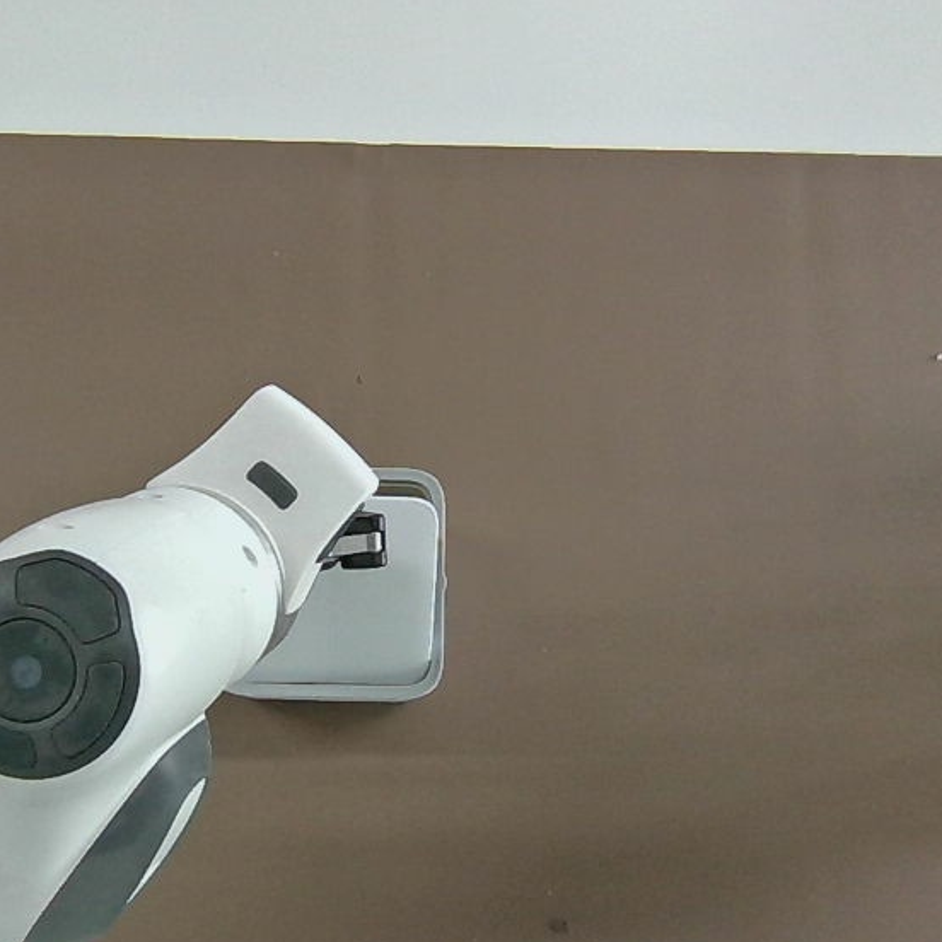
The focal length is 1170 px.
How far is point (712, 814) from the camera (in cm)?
86.1
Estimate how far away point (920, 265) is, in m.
0.924
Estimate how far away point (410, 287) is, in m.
0.920
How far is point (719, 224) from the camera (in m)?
0.925
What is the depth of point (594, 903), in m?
0.851
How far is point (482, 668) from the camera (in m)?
0.875
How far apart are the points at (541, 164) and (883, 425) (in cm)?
33.5
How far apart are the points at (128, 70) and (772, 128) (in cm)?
51.7
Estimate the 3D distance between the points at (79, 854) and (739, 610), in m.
0.604
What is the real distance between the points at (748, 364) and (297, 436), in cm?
52.5
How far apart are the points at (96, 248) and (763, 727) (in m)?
0.632
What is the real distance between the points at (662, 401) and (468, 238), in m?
0.200
